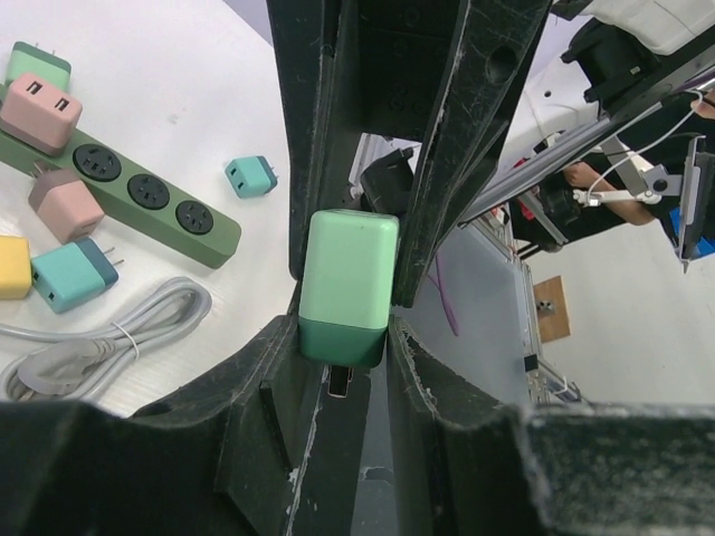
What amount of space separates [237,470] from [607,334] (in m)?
2.919

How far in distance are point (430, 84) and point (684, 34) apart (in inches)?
12.07

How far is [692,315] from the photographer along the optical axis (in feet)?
7.552

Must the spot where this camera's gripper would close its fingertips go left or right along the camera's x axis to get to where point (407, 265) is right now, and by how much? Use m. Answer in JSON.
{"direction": "right", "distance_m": 0.019}

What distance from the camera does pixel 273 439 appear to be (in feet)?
0.295

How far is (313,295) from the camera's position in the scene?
0.416 feet

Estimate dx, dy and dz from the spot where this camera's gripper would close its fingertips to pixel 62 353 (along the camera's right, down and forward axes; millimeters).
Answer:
(-188, 36, 127)

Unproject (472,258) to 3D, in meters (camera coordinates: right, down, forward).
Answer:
(0.217, -0.027, 0.867)

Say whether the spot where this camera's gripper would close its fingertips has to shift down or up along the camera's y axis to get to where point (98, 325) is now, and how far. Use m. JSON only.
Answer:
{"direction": "down", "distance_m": 0.025}

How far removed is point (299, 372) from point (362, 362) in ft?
0.062

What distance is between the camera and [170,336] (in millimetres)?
357

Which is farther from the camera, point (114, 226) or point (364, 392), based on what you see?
point (364, 392)

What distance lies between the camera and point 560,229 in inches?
59.54

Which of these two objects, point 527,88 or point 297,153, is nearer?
point 297,153

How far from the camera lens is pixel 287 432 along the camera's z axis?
0.103 m

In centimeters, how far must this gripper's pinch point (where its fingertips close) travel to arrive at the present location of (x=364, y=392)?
37.9

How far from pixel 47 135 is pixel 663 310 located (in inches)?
112.08

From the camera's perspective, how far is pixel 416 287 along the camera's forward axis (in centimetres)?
14.1

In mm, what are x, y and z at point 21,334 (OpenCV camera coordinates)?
(-231, 42, 293)

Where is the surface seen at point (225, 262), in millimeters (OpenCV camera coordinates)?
(-141, -9, 450)

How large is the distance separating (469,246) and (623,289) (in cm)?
220.3

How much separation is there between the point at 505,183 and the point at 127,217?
2.180 feet

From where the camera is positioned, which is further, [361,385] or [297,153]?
[361,385]

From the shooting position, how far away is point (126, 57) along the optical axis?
0.469 metres

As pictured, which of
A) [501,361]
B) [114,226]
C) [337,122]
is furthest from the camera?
[501,361]

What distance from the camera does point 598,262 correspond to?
2.804 metres

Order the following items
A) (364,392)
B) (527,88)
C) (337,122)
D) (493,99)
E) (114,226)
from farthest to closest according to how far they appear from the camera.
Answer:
(364,392), (527,88), (114,226), (337,122), (493,99)
